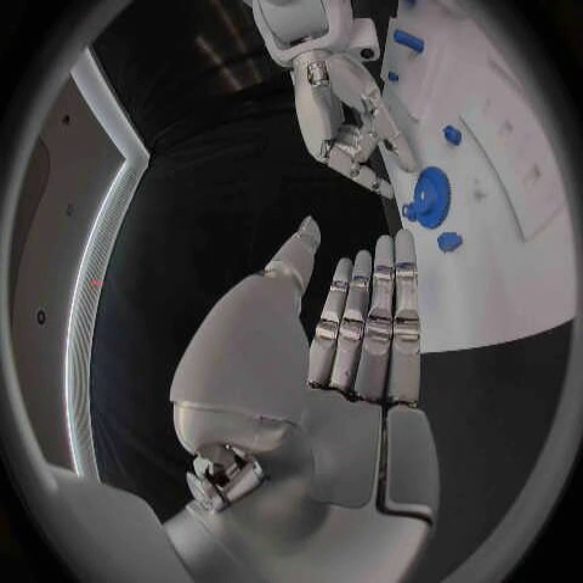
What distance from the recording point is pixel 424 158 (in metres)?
0.153

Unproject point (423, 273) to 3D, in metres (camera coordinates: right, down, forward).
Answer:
(0.178, -0.019, 0.188)

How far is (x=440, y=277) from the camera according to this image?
0.501ft

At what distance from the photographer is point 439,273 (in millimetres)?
154

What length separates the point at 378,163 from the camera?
0.310 m

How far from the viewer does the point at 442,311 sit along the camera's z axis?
149 mm

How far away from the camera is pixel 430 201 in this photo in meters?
0.140

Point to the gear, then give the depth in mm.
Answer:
[428,193], 142 mm

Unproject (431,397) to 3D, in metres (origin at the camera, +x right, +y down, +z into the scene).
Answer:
(0.180, 0.112, 0.154)

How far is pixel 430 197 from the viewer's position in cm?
13.9

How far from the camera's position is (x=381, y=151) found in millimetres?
273
